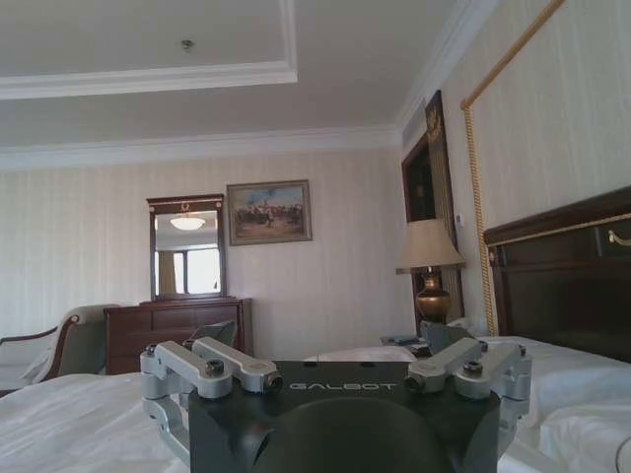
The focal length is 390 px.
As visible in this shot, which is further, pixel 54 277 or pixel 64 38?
pixel 54 277

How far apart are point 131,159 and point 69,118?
2.204 ft

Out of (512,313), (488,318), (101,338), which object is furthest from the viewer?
(101,338)

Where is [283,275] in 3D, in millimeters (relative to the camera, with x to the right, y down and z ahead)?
(-262, 342, 3659)

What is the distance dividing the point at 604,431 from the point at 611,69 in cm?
110.7

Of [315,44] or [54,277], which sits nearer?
[315,44]

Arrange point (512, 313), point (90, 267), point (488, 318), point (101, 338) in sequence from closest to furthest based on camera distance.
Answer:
point (512, 313)
point (488, 318)
point (101, 338)
point (90, 267)

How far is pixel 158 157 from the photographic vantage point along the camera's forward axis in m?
3.776

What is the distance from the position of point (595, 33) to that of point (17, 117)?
3.804 metres

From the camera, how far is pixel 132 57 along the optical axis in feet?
8.621

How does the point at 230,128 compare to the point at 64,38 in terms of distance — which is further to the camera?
the point at 230,128

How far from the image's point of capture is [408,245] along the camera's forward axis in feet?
7.960

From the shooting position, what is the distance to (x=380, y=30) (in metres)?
2.375

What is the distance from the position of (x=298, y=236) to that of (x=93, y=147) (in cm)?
218.1

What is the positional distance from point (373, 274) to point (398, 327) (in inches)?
21.52

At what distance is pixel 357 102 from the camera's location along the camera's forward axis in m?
3.303

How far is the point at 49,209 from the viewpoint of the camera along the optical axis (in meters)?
3.698

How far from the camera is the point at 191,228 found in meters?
3.670

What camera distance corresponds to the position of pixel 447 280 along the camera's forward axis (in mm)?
2691

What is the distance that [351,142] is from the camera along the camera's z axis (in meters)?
3.817

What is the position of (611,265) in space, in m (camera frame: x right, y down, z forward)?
(0.946, 0.083, 1.205)

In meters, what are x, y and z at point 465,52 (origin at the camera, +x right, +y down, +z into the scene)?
(0.901, -1.089, 2.236)

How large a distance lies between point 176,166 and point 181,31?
5.151 ft
